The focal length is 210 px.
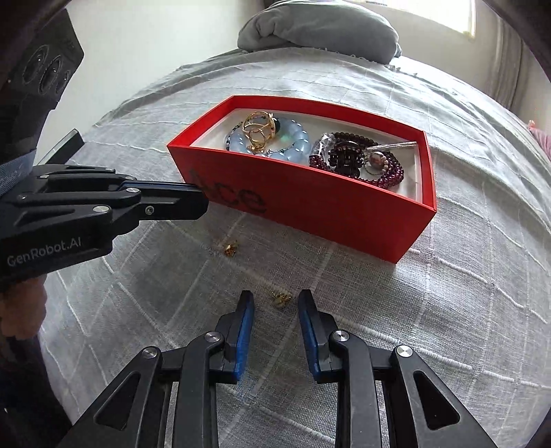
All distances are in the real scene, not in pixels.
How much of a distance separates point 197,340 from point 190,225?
10.6 cm

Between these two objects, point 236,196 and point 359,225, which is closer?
point 359,225

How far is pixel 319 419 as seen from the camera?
8.5 cm

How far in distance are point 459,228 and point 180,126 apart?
366 millimetres

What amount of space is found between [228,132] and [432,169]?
0.156 m

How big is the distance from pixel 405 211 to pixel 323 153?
0.066m

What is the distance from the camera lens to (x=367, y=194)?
9.3 cm

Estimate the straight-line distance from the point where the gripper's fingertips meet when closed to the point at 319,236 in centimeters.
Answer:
5.1

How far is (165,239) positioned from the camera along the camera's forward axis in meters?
0.156

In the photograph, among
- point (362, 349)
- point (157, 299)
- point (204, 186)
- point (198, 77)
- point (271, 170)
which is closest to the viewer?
point (362, 349)

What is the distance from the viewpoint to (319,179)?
10.0 cm

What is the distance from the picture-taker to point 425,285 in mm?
114

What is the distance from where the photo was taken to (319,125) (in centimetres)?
14.8

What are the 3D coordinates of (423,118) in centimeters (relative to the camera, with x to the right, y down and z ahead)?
(22.2, -18.9, 22.6)

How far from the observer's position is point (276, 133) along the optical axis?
14.9 centimetres

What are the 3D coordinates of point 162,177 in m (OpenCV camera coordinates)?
(-0.123, -0.070, 0.198)

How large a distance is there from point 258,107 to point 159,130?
210mm

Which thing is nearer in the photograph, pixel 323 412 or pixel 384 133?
pixel 323 412

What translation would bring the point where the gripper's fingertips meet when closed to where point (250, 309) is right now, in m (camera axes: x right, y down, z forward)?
(-0.015, -0.001, -0.020)

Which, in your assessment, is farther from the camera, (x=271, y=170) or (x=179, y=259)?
(x=179, y=259)

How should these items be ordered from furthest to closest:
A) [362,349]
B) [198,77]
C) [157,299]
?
[198,77]
[157,299]
[362,349]

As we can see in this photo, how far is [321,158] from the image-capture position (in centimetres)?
12.4

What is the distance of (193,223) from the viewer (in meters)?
0.160

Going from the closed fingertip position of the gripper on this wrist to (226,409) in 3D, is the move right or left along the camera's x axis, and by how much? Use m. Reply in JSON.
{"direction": "left", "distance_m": 0.030}

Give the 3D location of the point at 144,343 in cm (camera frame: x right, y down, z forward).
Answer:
(-9.1, 6.9, 11.4)

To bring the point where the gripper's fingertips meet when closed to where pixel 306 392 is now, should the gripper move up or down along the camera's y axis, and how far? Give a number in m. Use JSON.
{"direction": "down", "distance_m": 0.046}

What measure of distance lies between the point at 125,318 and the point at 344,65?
646 mm
